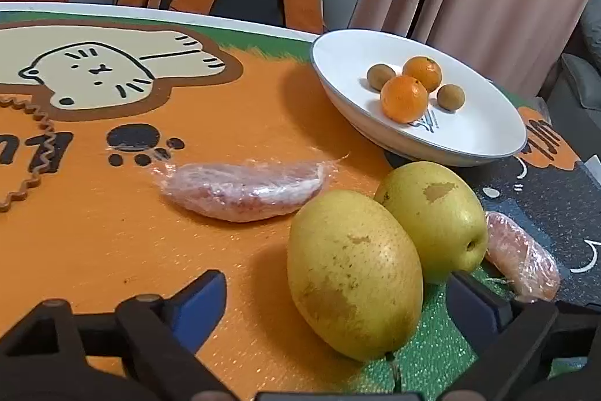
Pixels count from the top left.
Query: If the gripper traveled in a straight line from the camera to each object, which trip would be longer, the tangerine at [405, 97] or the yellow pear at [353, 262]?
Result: the tangerine
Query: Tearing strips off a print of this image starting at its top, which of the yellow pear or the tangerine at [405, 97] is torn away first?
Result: the tangerine
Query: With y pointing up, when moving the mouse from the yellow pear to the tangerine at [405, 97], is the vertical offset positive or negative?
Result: positive
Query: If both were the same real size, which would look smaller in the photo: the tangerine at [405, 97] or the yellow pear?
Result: the tangerine
